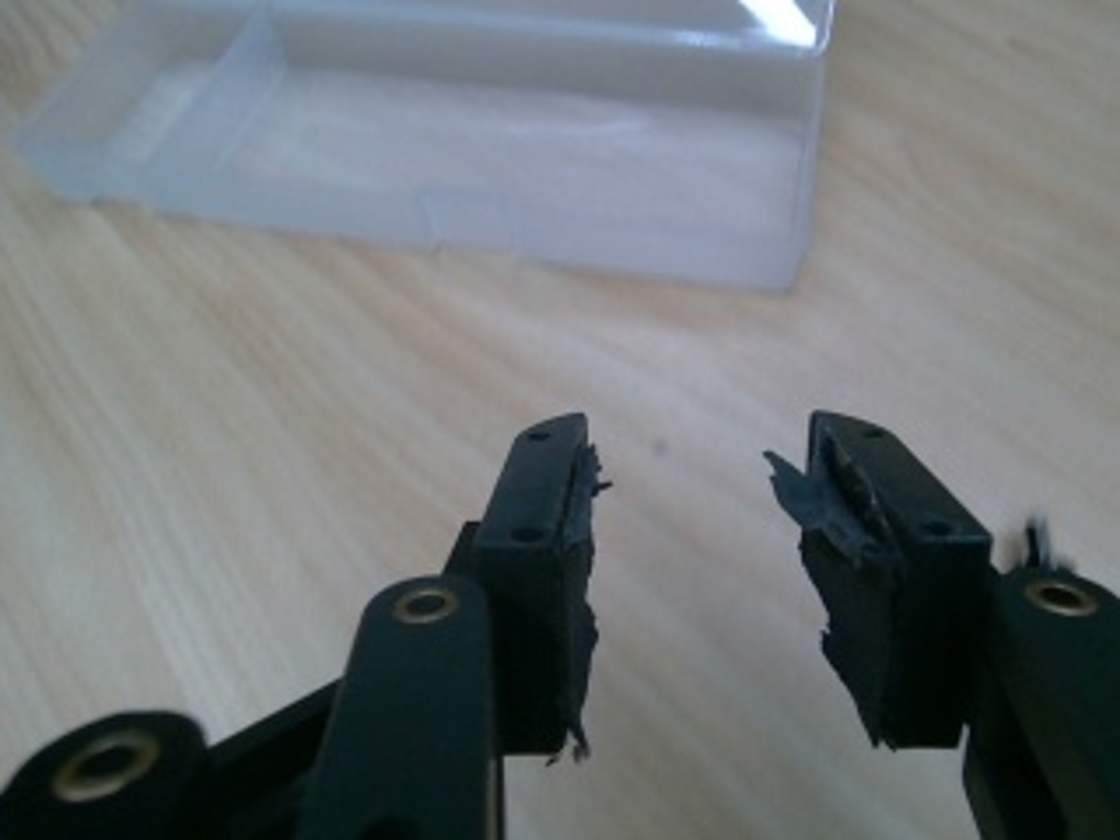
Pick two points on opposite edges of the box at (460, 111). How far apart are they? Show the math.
Real span ≈ 23.7 cm
Edge pixels: (71, 73), (813, 146)
Span in the image = √((813 - 71)² + (146 - 73)²) = 746 px
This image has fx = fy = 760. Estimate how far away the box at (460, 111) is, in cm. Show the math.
Depth = focal length · real span / span in the image = 760 · 23.7 / 746 = 24.1 cm
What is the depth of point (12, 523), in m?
0.164
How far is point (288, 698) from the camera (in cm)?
14.4
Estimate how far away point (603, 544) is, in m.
0.159
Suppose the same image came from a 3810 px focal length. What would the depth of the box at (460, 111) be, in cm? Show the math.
Depth = focal length · real span / span in the image = 3810 · 23.7 / 746 = 121.0 cm
